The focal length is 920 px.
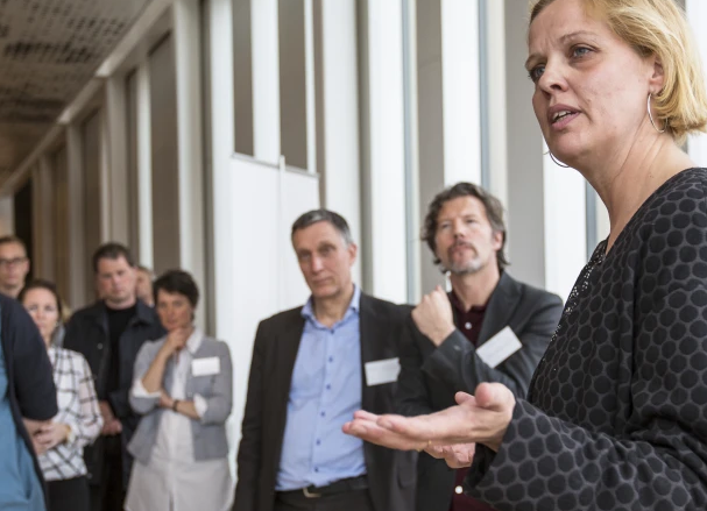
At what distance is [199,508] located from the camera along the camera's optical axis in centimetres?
421

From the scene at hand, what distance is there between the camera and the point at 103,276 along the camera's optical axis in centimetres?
576

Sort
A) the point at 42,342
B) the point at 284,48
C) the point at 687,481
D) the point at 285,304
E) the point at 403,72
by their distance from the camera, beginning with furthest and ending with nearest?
1. the point at 284,48
2. the point at 403,72
3. the point at 285,304
4. the point at 42,342
5. the point at 687,481

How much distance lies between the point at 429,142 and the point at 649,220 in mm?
3740

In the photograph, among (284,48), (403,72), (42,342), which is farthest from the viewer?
(284,48)

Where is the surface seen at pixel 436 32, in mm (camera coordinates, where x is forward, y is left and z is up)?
(4657, -413, 1120)

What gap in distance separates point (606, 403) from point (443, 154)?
11.9ft

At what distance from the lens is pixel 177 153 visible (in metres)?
8.77

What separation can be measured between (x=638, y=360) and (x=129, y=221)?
1120 cm

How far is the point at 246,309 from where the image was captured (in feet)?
13.0

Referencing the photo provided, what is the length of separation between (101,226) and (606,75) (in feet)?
39.0

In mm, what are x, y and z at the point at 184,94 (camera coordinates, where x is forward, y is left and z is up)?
(8724, 1600, 1522)

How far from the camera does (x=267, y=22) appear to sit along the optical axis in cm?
740

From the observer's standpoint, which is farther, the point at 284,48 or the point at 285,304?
the point at 284,48

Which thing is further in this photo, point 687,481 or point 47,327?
point 47,327

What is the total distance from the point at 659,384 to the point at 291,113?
18.1ft

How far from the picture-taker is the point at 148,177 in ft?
35.5

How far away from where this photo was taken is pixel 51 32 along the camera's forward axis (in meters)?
7.29

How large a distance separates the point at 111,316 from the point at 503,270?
3.35 m

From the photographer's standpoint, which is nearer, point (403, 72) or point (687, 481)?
point (687, 481)

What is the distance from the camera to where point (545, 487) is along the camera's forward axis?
3.09 ft

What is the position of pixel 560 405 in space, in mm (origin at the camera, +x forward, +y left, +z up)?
(1104, -246, -179)

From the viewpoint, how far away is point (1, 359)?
291cm
